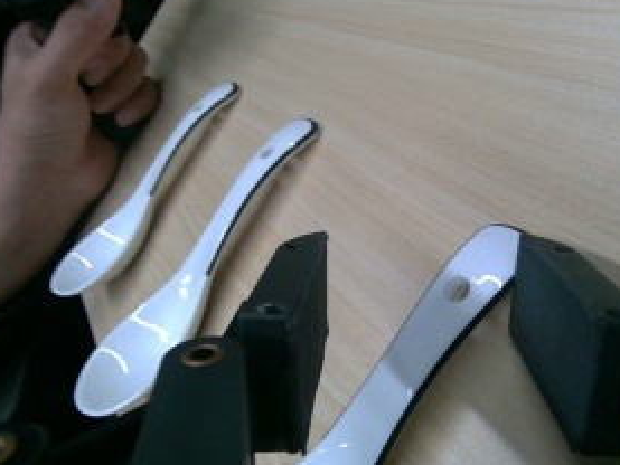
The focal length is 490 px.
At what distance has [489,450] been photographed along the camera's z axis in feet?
0.324

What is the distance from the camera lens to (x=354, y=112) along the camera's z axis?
175 millimetres

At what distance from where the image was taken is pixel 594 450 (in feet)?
0.216

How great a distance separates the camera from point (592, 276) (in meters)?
0.071

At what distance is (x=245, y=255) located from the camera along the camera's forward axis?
0.627ft

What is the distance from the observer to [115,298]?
0.847ft

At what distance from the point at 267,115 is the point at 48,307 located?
0.663ft

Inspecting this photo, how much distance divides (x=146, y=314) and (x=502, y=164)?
14.7cm

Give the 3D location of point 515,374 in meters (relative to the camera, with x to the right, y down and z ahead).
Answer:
(0.045, 0.031, 0.100)

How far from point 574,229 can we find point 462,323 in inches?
1.29

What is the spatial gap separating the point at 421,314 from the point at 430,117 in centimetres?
6.5

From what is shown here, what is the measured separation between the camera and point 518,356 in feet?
0.332

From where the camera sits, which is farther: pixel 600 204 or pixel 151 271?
pixel 151 271

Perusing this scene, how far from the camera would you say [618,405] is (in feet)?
0.205

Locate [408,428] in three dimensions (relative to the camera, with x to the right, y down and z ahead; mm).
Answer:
(24, 47, 114)

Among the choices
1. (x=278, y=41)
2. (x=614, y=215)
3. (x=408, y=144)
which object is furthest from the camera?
(x=278, y=41)

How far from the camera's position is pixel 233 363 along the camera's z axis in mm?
69

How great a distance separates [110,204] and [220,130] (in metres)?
0.108

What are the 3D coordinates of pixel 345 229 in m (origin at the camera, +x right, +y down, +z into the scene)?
(0.012, -0.001, 0.156)

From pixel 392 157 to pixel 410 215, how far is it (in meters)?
0.024

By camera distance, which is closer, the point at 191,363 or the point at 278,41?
the point at 191,363

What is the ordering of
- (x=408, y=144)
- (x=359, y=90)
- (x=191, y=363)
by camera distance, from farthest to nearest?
(x=359, y=90), (x=408, y=144), (x=191, y=363)

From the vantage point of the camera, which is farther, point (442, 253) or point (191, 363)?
point (442, 253)
